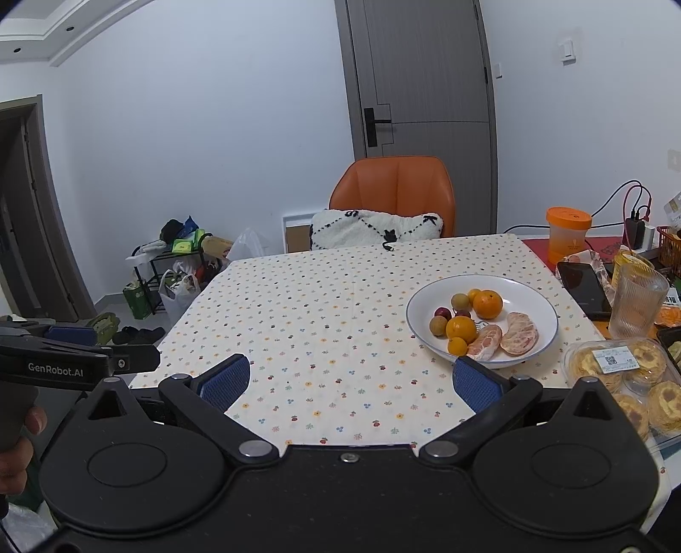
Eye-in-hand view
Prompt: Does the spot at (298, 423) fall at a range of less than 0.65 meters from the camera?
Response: yes

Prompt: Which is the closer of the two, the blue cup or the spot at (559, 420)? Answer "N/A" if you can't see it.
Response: N/A

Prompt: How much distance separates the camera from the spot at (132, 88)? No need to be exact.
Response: 1.55 meters

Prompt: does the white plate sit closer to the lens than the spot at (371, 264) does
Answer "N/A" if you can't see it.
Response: yes

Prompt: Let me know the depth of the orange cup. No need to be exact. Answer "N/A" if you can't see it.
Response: 0.52 meters

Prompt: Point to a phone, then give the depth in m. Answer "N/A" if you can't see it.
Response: (583, 289), 0.44 meters

